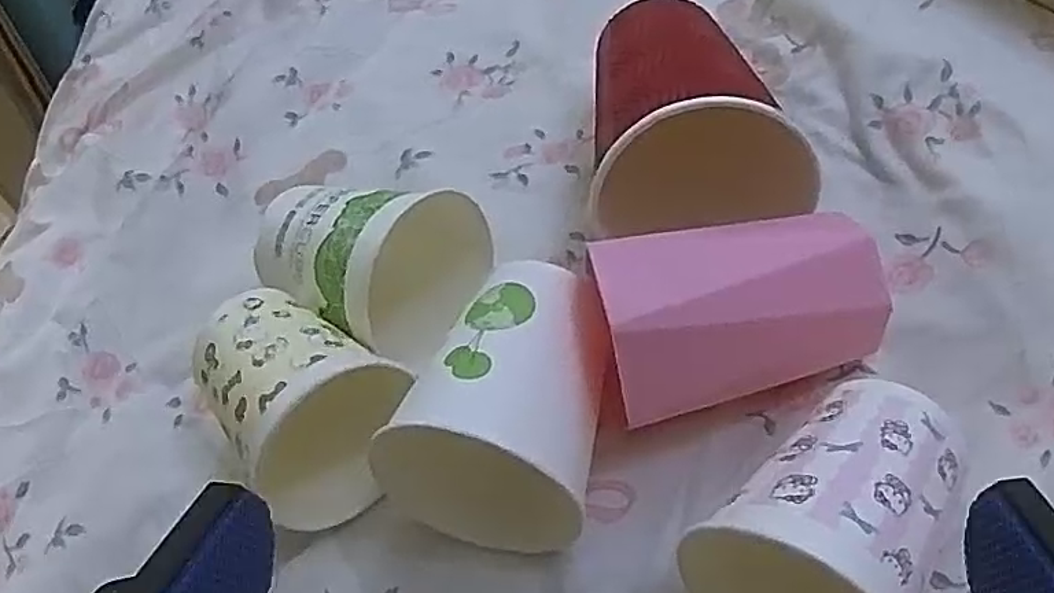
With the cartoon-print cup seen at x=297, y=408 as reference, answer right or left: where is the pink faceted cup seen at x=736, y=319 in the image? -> right
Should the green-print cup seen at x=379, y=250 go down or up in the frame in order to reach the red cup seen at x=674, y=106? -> up
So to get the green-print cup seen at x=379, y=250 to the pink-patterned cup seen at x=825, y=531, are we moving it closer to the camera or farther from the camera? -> closer
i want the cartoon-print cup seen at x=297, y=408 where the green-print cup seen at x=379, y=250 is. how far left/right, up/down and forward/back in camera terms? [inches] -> right by 0.7 inches, up by 2.0 inches and forward by 1.5 inches
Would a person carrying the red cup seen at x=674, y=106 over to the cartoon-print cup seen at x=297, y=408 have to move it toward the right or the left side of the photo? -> left
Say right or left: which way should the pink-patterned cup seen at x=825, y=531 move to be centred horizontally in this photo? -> left
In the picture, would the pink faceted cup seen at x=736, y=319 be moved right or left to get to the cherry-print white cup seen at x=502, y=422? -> left
